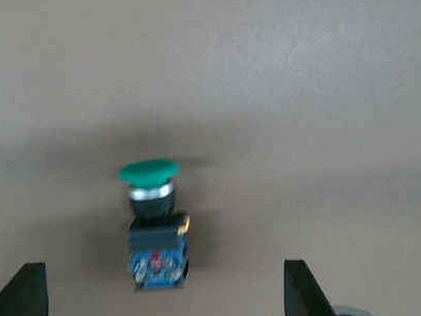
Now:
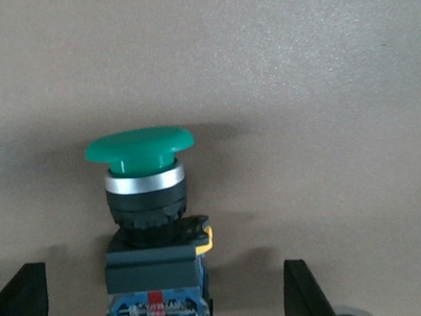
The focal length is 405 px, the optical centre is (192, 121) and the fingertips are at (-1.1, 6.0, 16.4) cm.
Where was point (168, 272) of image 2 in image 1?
[163, 242]
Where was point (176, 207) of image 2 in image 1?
[168, 207]
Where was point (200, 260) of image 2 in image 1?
[181, 236]
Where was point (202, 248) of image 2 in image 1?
[182, 230]
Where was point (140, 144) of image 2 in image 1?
[147, 172]
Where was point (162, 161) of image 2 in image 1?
[160, 181]
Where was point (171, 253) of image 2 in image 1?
[165, 232]
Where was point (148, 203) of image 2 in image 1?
[152, 205]
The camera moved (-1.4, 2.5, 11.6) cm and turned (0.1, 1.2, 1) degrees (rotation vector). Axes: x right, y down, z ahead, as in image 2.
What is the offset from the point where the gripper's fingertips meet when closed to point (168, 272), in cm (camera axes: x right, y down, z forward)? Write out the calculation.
In image 1: (163, 242)
Lens distortion: small
Without the rotation = (163, 242) rotated by (-0.1, -1.2, -1) degrees = (157, 244)
Shift in y = 244 - 272 = -28 px
Pixels from centre = 244 - 121 = 123 px
Depth = (focal length * move down - pixels from centre * move ahead) / shift = (405 * 2.5 - 123 * 11.6) / (-28) = (1012.5 - 1426.8) / (-28) = -414.3 / (-28) = 14.8 cm
Right of the camera = (x - centre x) * depth / focal length = (168 - 192) * 14.8 / 405 = -0.9 cm
Down from the camera = (y - centre y) * depth / focal length = (272 - 121) * 14.8 / 405 = 5.5 cm
Offset = (right, down, depth) - fingertips = (-0.9, 5.5, 14.8) - (-1.1, 6.0, 16.4) = (0.2, -0.5, -1.6) cm
Between the fingers? yes
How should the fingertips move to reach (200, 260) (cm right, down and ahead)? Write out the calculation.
In image 1: (181, 236)
Lens distortion: small
Without the rotation = (181, 236) rotated by (-0.1, -1.2, -1) degrees = (175, 237)
Shift in x = 175 - 200 = -25 px
Pixels from centre = 175 - 192 = -17 px
Depth = (focal length * move right - pixels from centre * move ahead) / shift = (405 * (-1.4) - (-17) * 11.6) / (-25) = (-567 - (-197.2)) / (-25) = -369.8 / (-25) = 14.8 cm
Right of the camera = (x - centre x) * depth / focal length = (200 - 192) * 14.8 / 405 = 0.3 cm
Down from the camera = (y - centre y) * depth / focal length = (260 - 121) * 14.8 / 405 = 5.1 cm
Offset = (right, down, depth) - fingertips = (0.3, 5.1, 14.8) - (-1.1, 6.0, 16.4) = (1.4, -0.9, -1.6) cm
Between the fingers? maybe
